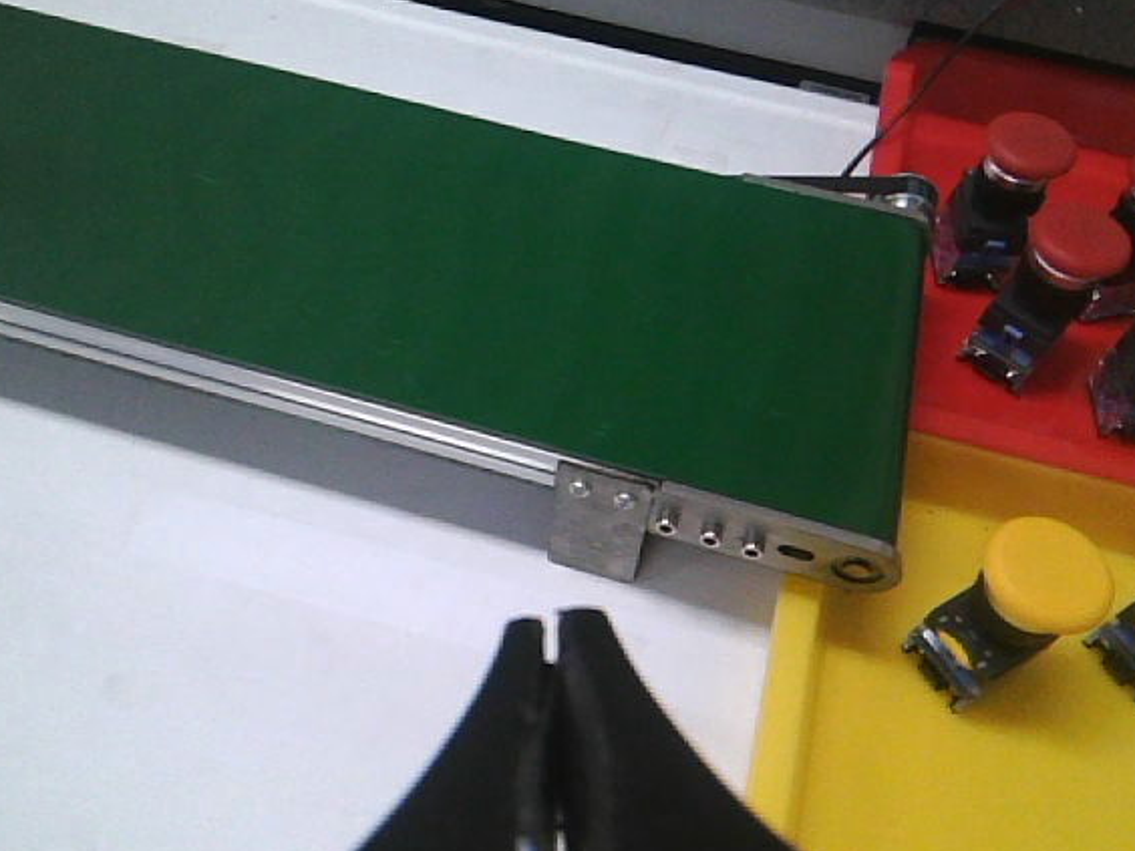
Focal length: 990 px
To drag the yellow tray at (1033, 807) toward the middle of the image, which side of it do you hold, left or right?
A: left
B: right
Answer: A
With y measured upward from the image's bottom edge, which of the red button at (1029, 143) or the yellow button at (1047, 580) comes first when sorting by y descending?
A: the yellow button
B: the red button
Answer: B
